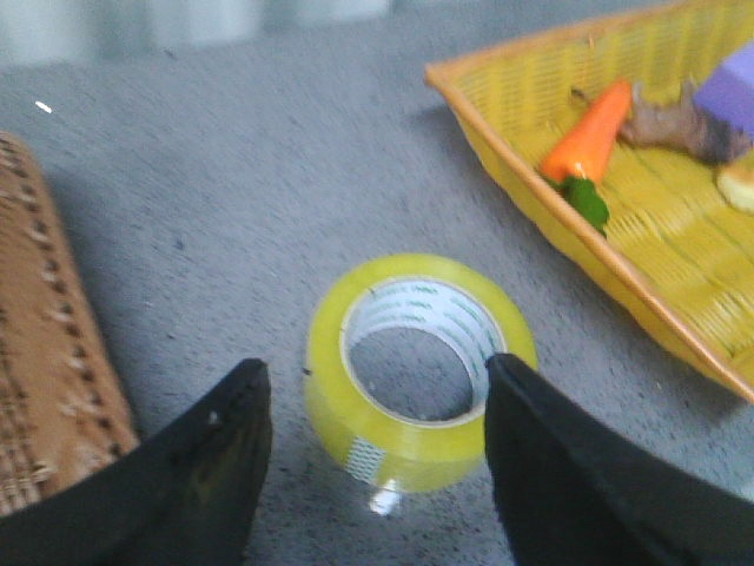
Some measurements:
Input: If you swept your gaze across the photo from one side edge to the other, which edge, right or left, should you start from to reach the yellow basket near (674, 260) as late as possible?
Output: Left.
Input: Turning the image 90 degrees counterclockwise, in which half would the yellow basket near (674, 260) land, top or bottom?
Output: Top.
